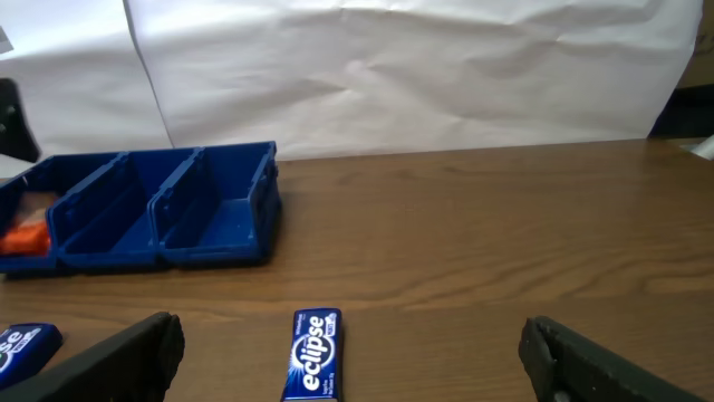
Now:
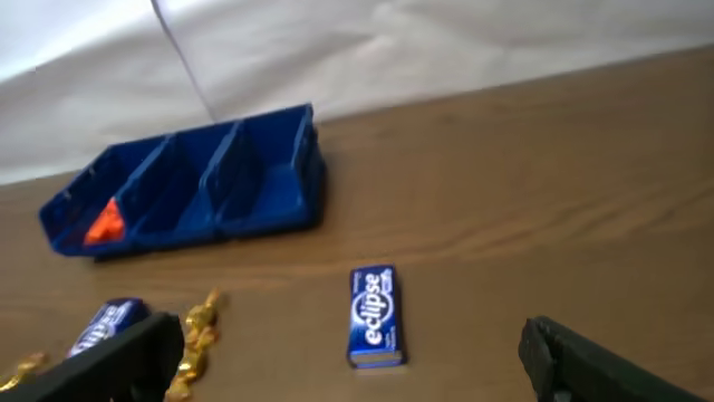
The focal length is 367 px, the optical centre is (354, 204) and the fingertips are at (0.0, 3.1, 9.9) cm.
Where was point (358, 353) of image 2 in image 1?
[293, 398]
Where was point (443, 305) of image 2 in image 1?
[384, 354]
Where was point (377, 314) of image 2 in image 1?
[317, 358]
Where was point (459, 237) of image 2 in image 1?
[405, 287]
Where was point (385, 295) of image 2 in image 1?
[327, 339]
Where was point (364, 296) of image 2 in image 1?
[306, 339]
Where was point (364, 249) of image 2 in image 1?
[311, 291]
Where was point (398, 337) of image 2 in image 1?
[337, 385]
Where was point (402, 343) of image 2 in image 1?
[339, 391]
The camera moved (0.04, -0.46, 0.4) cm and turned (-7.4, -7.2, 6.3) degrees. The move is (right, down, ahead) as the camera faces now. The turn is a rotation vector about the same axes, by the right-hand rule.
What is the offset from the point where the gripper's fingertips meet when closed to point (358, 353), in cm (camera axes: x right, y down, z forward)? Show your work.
In image 1: (293, 398)
Lens distortion: small, but the point shifts too little to triangulate reliably
Estimated depth ≈ 24.8 cm
Right of the camera = (x − centre x) × depth ÷ focal length = (358 − 354) × 24.8 ÷ 367 = 0.3 cm
Down from the camera = (y − centre y) × depth ÷ focal length = (353 − 204) × 24.8 ÷ 367 = 10.1 cm
From the fingertips = (right, down, depth) − fingertips = (0.3, 10.1, 24.8) − (0.0, 3.1, 9.9) = (0.3, 7.0, 14.9) cm
Between the fingers? no
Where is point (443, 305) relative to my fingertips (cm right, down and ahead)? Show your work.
In image 1: (384, 354)
Lens distortion: small
Without the rotation = (384, 354) rotated by (7.4, 7.2, -6.3) degrees = (442, 297)
Disparity in y = 297 − 305 = -8 px, too small to triangulate
Estimated depth ≈ 28.4 cm
Right of the camera = (x − centre x) × depth ÷ focal length = (443 − 354) × 28.4 ÷ 367 = 6.9 cm
Down from the camera = (y − centre y) × depth ÷ focal length = (305 − 204) × 28.4 ÷ 367 = 7.8 cm
From the fingertips = (right, down, depth) − fingertips = (6.9, 7.8, 28.4) − (0.0, 3.1, 9.9) = (6.9, 4.7, 18.5) cm
Between the fingers? no
